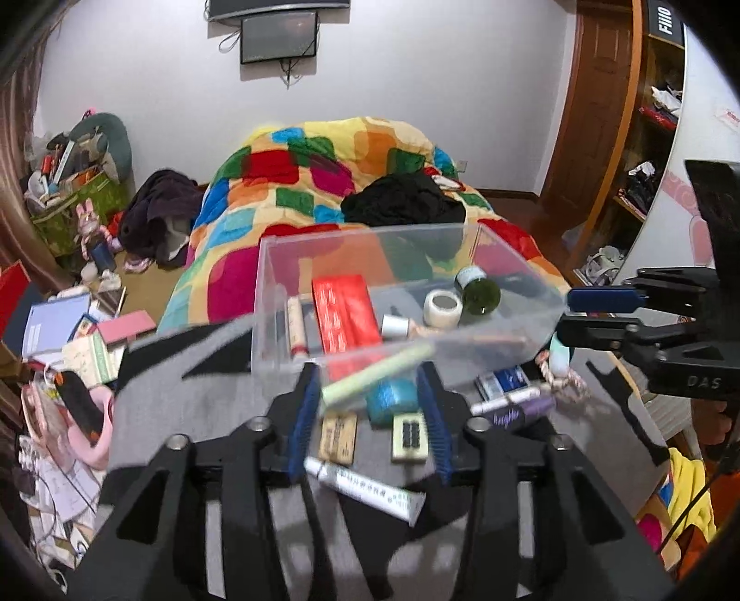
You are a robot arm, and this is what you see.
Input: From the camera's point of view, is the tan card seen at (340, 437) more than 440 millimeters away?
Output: no
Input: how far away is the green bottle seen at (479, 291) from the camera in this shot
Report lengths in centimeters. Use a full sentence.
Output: The green bottle seen at (479, 291) is at a depth of 26.6 centimeters.
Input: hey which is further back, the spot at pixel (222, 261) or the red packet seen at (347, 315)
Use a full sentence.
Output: In this photo, of the spot at pixel (222, 261) and the red packet seen at (347, 315), the more distant one is the spot at pixel (222, 261).
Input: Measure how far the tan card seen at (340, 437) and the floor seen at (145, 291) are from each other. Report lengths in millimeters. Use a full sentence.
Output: A string stretched from the tan card seen at (340, 437) to the floor seen at (145, 291) would measure 786 millimeters.
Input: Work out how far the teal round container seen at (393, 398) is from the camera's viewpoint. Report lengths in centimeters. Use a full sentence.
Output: In camera coordinates, the teal round container seen at (393, 398) has a depth of 18.3 centimeters.
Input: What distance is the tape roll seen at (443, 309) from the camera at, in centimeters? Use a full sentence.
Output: The distance from the camera to the tape roll seen at (443, 309) is 28.5 centimeters.
